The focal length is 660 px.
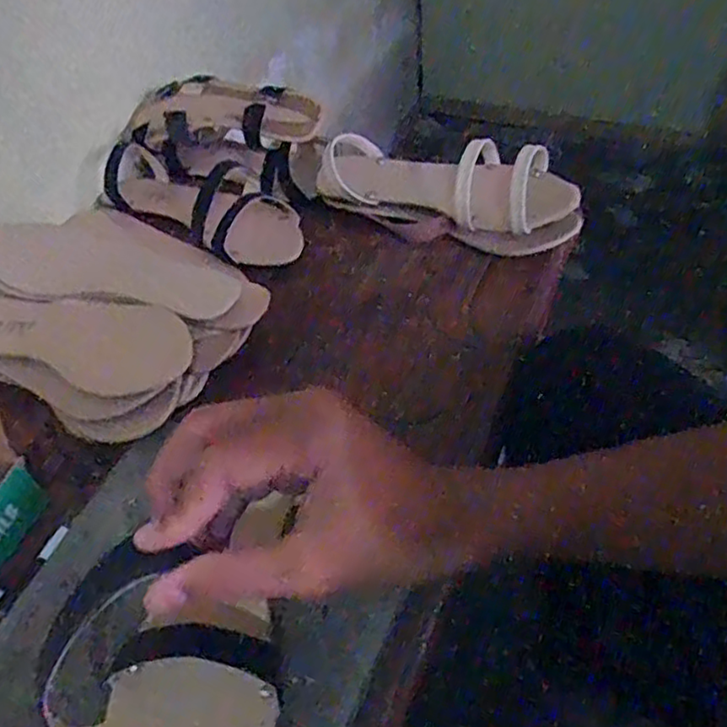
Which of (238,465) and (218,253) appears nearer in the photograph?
(238,465)

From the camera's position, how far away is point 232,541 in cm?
25.7

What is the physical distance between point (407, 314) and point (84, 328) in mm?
248

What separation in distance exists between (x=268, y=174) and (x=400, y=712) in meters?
0.456

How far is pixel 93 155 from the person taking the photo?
655 millimetres

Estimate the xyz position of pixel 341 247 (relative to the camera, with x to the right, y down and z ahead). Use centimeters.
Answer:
(-1.9, -10.5, 58.9)

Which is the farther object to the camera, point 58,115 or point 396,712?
point 58,115

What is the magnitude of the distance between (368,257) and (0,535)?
0.343 meters

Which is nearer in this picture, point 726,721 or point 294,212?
point 726,721

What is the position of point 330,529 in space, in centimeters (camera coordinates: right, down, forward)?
(-1.3, 6.6, 26.4)

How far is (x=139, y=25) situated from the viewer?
2.232ft

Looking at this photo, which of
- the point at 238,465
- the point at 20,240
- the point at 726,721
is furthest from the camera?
the point at 20,240

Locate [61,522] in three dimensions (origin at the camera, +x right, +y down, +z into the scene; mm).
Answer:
(-202, 106, 452)

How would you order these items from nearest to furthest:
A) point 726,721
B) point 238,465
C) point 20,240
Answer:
point 238,465
point 726,721
point 20,240

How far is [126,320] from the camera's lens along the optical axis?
1.617ft

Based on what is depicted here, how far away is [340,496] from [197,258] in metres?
0.360

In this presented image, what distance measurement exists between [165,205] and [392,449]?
1.585 ft

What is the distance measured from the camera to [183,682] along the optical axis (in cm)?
32.5

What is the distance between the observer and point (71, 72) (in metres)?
0.612

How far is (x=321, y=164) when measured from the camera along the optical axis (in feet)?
1.886

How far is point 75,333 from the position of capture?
0.496m

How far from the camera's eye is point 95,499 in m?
0.455

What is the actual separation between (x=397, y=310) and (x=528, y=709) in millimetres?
304
